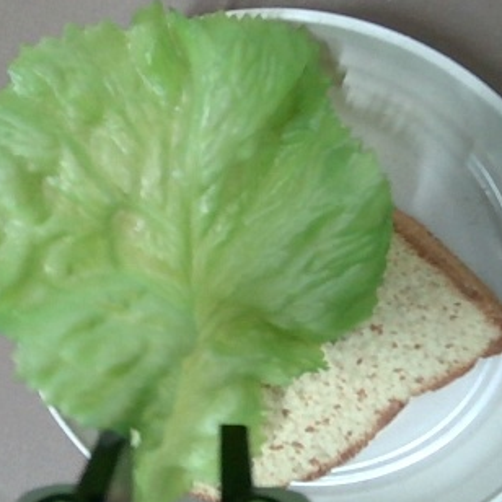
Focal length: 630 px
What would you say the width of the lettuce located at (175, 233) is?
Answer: 10.0 centimeters
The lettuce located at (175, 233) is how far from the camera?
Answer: 15.3 centimeters
